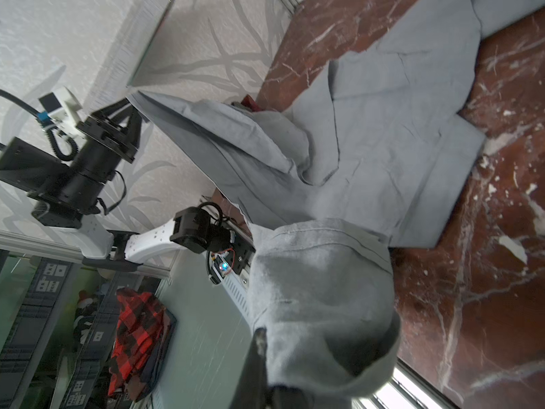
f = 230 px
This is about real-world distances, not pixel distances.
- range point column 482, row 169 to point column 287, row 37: 718 mm
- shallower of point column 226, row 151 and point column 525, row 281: point column 525, row 281
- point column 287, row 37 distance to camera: 767 mm
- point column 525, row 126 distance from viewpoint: 255 mm
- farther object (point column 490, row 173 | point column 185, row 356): point column 185, row 356
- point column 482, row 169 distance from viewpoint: 268 mm
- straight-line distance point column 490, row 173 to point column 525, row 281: 107 mm
